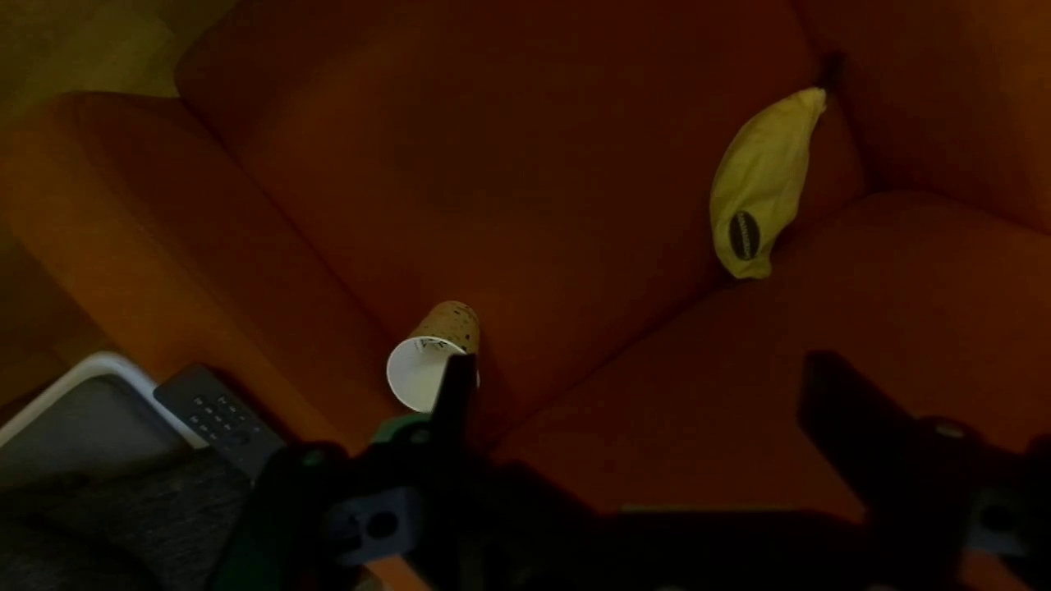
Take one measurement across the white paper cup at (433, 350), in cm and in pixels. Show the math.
Physical size ≈ 12.0 cm
Endpoints: (398, 397), (468, 307)
Apparent size = √((468 - 398)² + (397 - 307)²) = 114 px
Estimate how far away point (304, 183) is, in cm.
61.8
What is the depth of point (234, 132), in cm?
60.4
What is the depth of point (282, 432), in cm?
47.5
